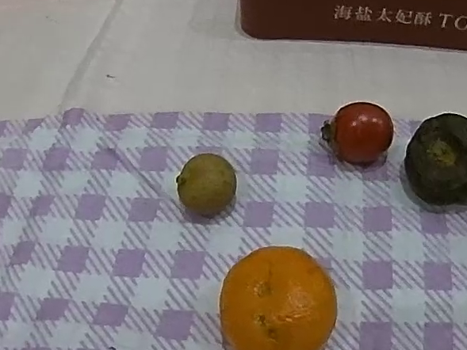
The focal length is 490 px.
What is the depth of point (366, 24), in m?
0.257
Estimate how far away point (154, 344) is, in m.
0.179
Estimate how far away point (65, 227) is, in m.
0.206
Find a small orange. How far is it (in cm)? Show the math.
Position in the image: (274, 297)
Edges: (220, 308), (336, 308)
Span in the image = 336 - 220 = 116 px
Actual span: about 3.9 cm
Distance = focal length * actual span / span in the image = 490 * 3.9 / 116 = 16.5 cm
